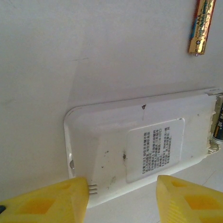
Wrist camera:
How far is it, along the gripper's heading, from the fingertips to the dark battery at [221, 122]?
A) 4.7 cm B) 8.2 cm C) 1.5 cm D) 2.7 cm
A

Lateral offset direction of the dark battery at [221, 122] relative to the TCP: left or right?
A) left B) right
B

